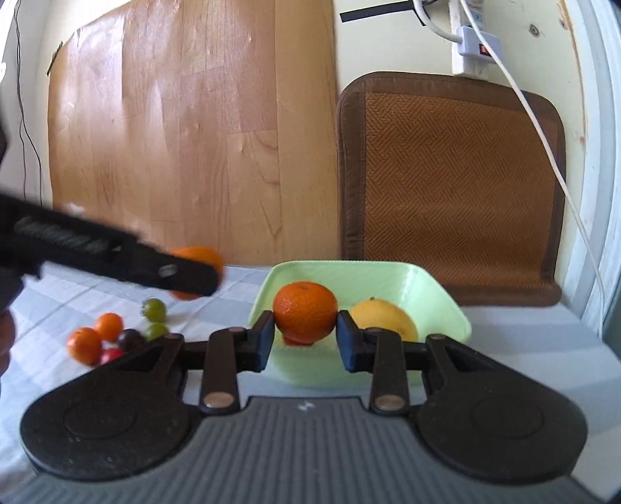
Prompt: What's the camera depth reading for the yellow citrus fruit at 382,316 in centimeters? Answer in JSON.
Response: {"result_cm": 20}

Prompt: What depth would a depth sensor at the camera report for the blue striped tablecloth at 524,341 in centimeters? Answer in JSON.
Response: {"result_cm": 23}

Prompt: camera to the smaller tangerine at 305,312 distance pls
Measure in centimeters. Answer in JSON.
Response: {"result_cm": 13}

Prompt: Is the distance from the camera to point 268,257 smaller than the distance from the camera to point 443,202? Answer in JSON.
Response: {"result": false}

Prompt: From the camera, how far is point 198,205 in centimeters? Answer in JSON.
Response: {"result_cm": 47}

